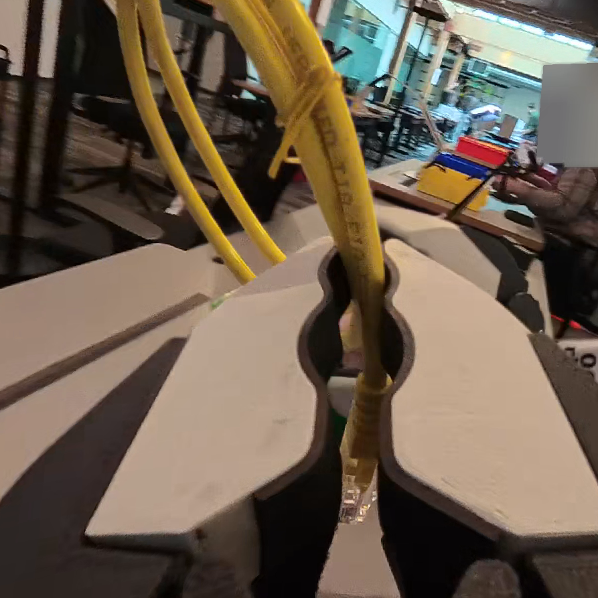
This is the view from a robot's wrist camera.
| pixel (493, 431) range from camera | 0.075m |
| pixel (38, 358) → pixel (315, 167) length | 0.582m |
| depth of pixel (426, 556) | 0.072m |
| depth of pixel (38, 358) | 0.614m |
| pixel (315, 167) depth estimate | 0.106m |
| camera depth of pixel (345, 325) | 0.130m |
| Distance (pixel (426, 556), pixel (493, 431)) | 0.019m |
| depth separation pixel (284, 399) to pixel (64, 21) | 2.342m |
